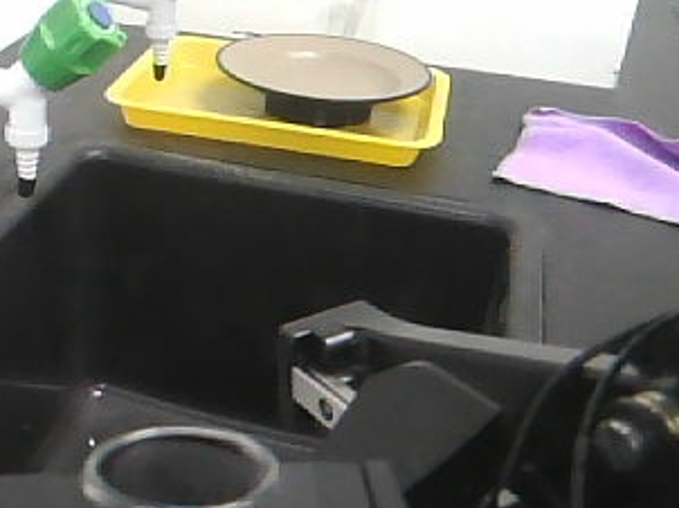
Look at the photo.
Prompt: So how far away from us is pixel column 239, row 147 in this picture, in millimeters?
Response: 1075 millimeters

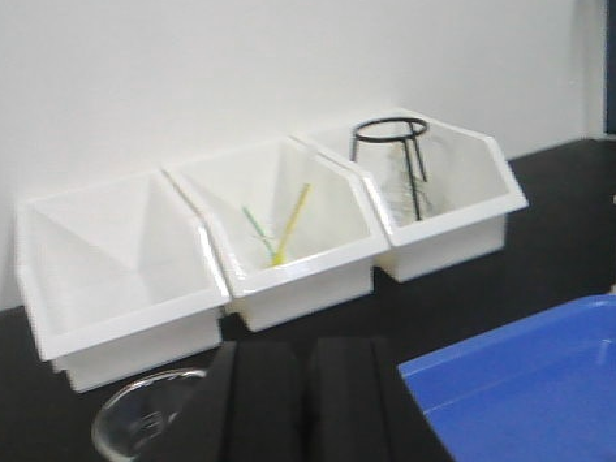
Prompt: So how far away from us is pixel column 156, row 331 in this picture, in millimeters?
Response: 542 millimeters

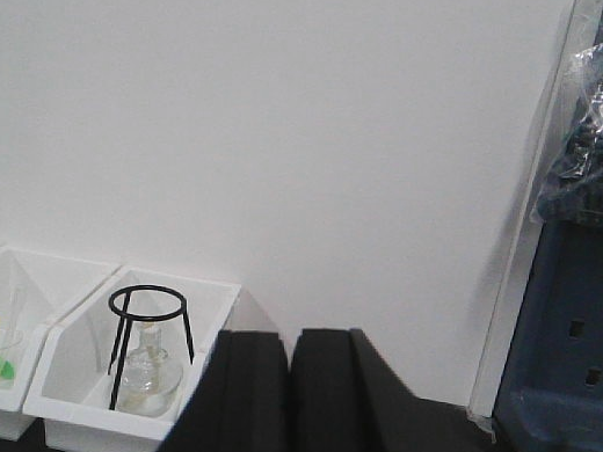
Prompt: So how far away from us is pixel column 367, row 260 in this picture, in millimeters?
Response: 710 millimeters

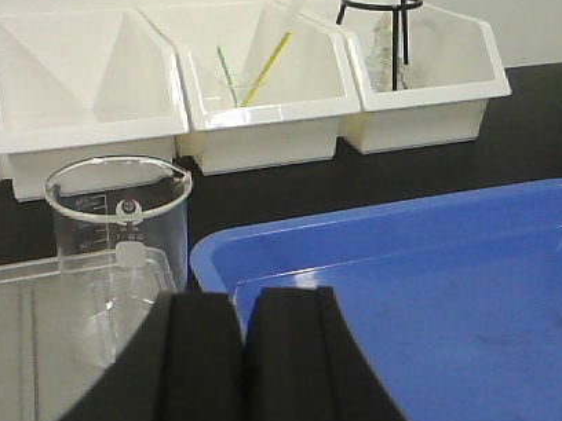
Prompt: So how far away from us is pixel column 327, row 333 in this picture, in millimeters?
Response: 112 millimeters

